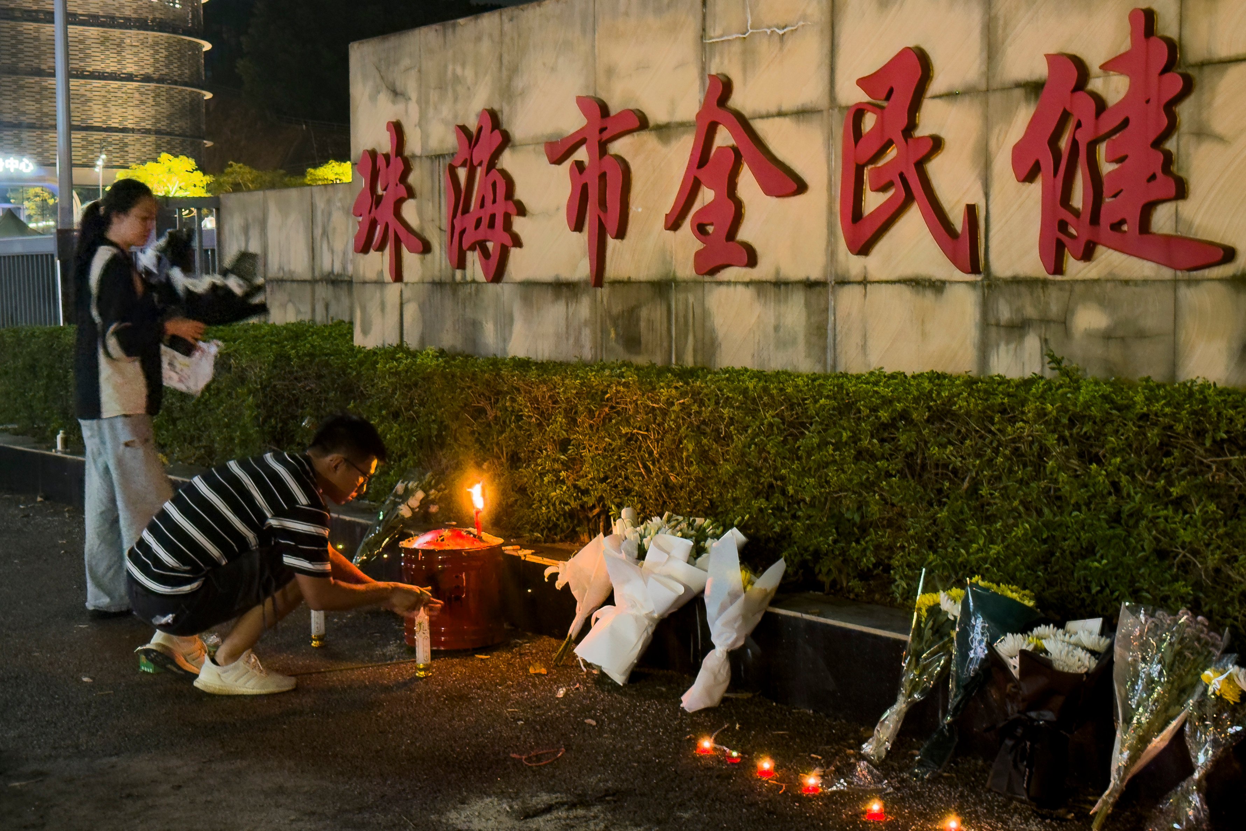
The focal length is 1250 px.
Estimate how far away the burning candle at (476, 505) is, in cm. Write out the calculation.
Opposite edges: (474, 483), (481, 534)
Real span: about 23.3 cm
Span in pixels = sqrt((481 - 474)^2 + (534 - 483)^2) = 51 px
Distance from the camera = focal length * real span / span in pixels = 1250 * 23.3 / 51 = 571.1 cm
